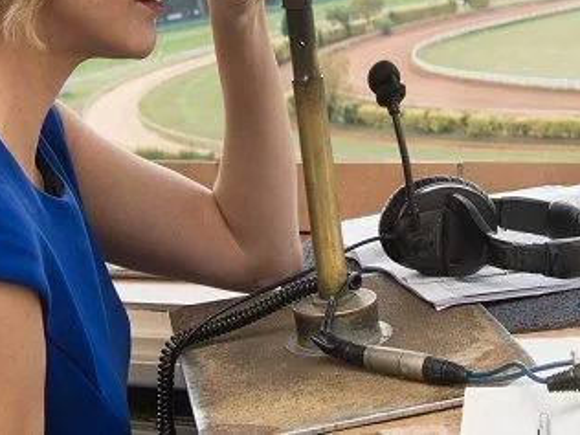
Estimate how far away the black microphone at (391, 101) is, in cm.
146.7
